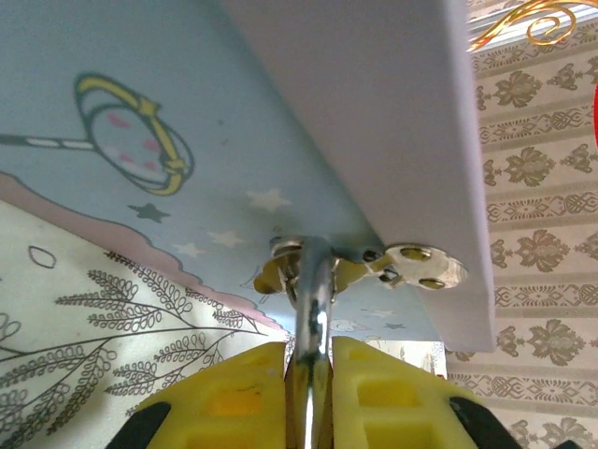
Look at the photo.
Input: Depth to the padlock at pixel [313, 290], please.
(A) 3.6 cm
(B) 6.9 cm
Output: B
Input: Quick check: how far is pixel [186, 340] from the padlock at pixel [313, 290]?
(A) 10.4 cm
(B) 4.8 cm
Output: B
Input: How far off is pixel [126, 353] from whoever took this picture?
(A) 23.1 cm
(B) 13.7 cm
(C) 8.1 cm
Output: C
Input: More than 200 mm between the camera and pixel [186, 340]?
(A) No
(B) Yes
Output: A
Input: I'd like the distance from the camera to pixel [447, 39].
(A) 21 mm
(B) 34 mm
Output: B
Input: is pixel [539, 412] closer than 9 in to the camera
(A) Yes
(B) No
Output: B
